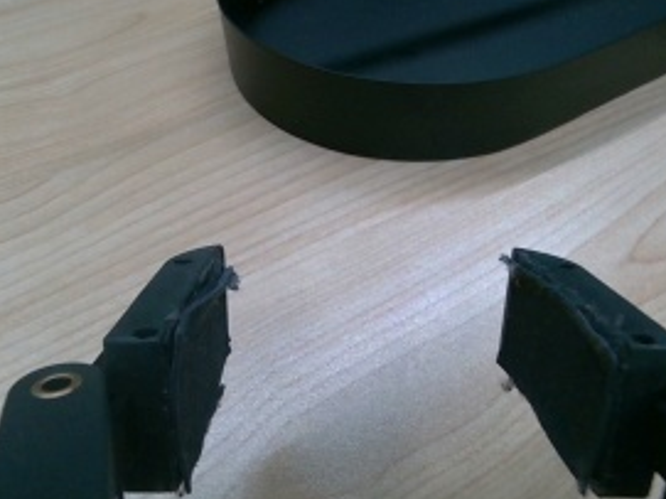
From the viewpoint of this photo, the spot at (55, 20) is 9.8 inches away.
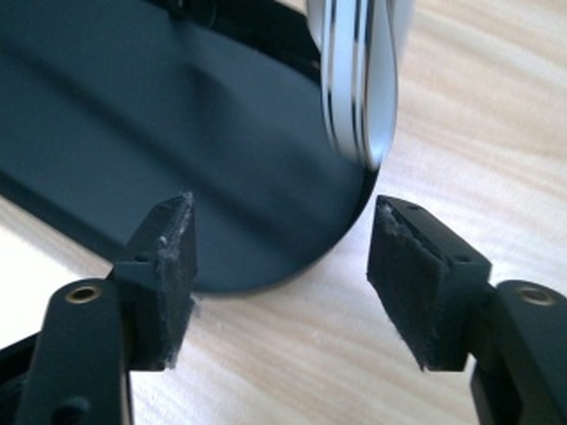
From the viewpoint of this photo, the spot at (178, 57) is 8.6 inches away.
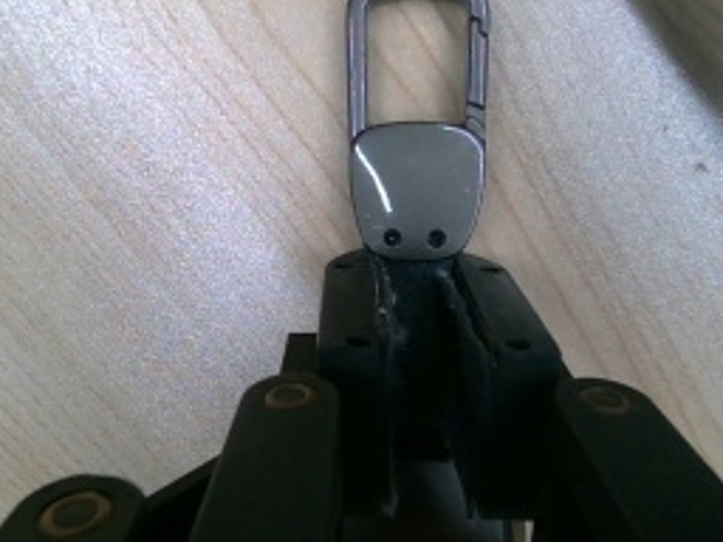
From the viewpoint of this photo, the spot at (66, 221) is 4.1 inches away.
